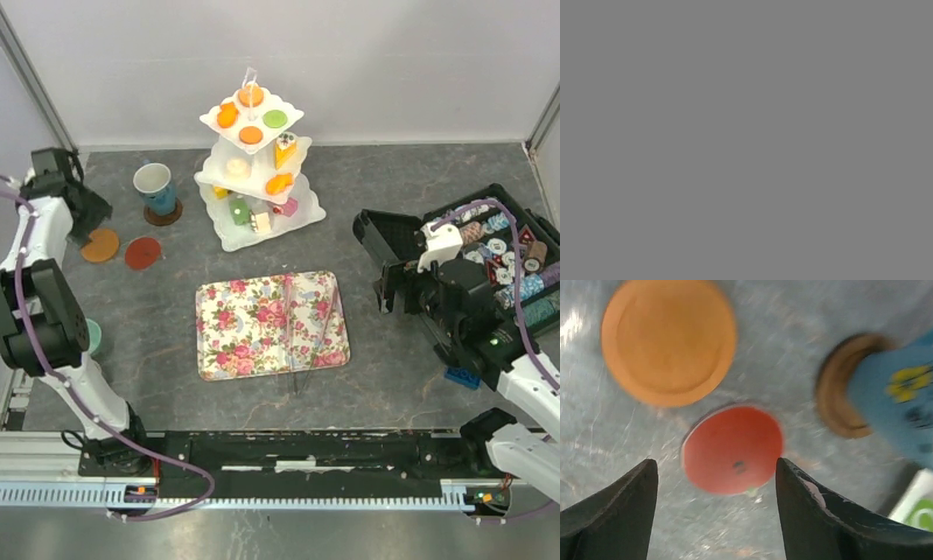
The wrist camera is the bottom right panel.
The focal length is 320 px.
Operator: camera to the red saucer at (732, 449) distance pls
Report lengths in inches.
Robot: Looks like 10.2 inches.
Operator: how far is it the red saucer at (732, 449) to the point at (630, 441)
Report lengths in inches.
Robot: Roughly 3.1 inches in a straight line.
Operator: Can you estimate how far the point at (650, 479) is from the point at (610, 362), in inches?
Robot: I get 4.0 inches.
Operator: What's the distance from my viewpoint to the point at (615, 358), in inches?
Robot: Depth: 7.9 inches.
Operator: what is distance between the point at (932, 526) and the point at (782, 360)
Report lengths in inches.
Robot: Somewhere around 9.2 inches.
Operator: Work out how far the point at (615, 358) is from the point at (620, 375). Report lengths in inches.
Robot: About 0.4 inches, straight-line.
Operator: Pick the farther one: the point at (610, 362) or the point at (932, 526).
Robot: My answer is the point at (932, 526).
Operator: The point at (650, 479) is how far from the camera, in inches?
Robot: Looks like 5.2 inches.
